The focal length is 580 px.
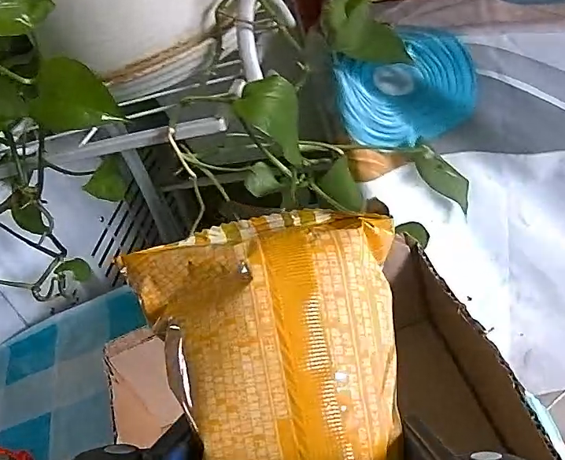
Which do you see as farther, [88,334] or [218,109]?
[88,334]

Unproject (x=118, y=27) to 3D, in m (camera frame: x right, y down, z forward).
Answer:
(-0.107, -0.134, 0.358)

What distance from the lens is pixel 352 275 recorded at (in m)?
0.119

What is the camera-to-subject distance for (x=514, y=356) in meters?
0.551

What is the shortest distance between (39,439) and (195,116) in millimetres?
267

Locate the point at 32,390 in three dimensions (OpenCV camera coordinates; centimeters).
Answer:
(-21.2, 13.2, 44.9)

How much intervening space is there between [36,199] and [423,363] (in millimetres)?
285

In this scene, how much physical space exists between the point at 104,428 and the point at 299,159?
23.3 centimetres

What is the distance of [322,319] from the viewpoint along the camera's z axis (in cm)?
11.4

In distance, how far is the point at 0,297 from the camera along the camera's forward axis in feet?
1.696

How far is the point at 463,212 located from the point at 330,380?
37.4 cm

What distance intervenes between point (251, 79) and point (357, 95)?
0.081 m

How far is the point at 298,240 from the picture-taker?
119 mm

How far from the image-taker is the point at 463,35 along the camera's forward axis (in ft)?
1.215

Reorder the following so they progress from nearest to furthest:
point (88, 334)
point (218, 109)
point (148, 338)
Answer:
point (148, 338) < point (218, 109) < point (88, 334)

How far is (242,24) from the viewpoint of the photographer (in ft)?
1.225

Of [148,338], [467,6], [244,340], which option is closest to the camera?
[244,340]

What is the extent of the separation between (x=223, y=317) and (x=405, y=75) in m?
0.323

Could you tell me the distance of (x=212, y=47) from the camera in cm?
39.8

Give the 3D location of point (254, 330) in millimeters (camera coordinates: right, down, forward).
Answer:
(-5, 19, 113)

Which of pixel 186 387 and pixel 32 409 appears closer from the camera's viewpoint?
pixel 186 387

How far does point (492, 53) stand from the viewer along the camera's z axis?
1.208ft
